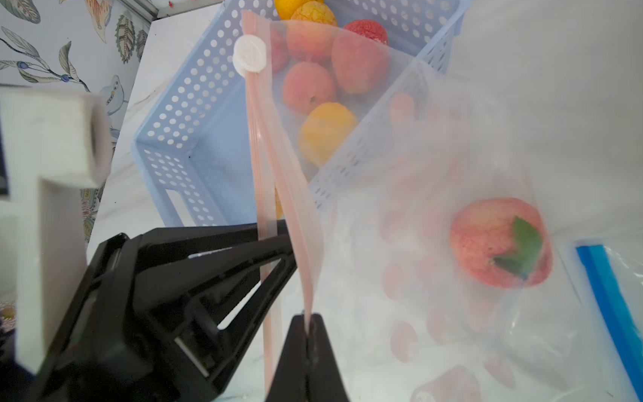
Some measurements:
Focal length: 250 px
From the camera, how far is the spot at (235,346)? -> Somewhere near 115 mm.
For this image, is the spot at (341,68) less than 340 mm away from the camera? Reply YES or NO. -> YES
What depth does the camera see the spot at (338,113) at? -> The camera is 259 mm from the spot at (338,113).
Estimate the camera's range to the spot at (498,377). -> Its depth is about 219 mm.
